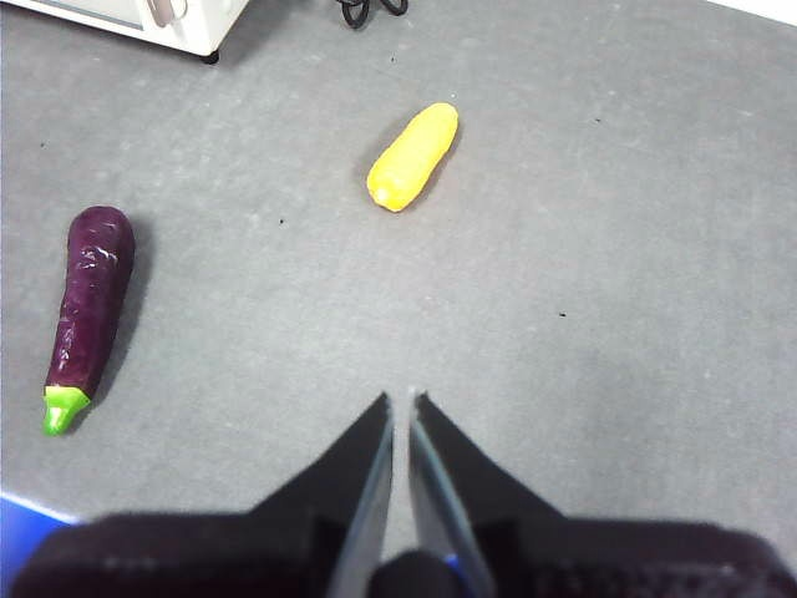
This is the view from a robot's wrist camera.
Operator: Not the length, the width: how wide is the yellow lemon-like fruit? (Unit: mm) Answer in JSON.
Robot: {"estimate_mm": 43}
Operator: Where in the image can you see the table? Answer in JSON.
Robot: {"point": [622, 248]}
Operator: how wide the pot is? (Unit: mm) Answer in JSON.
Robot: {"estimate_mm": null}
